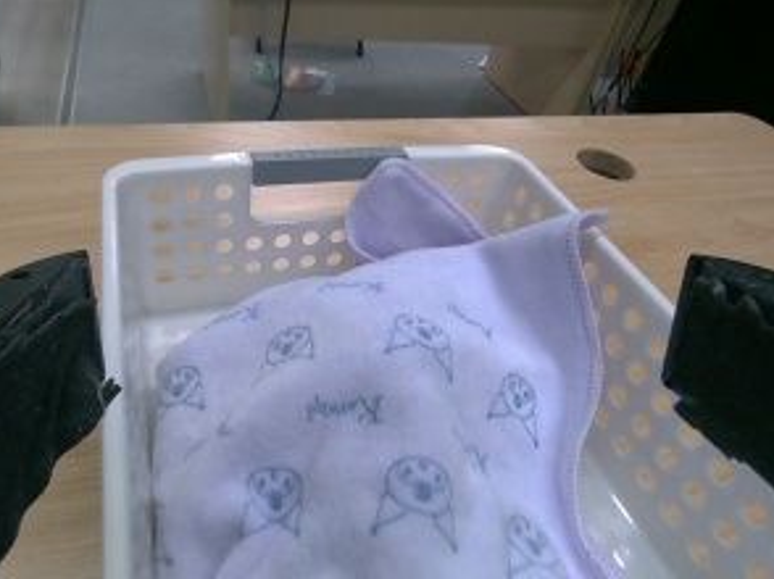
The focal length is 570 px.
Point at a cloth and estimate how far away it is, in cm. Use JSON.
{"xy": [380, 398], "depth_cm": 18.9}
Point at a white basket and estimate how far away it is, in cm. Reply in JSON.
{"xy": [685, 517], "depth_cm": 21.5}
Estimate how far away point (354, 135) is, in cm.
46.7
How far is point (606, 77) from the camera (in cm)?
185.1
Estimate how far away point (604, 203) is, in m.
0.433
